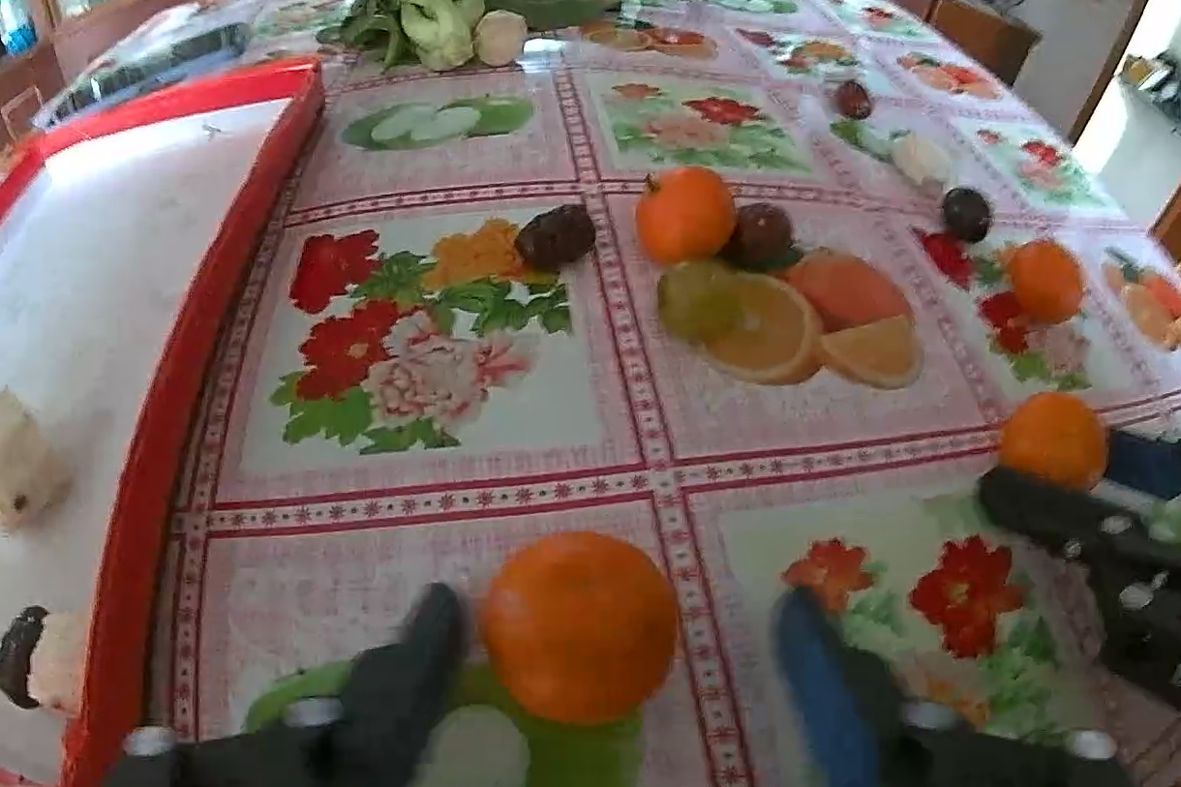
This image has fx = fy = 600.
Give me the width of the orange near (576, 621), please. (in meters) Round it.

0.04 metres

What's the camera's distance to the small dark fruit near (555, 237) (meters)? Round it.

0.17 metres

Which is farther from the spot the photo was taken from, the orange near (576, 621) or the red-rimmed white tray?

the red-rimmed white tray

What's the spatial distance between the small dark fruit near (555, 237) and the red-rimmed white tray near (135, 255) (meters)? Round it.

0.17 metres

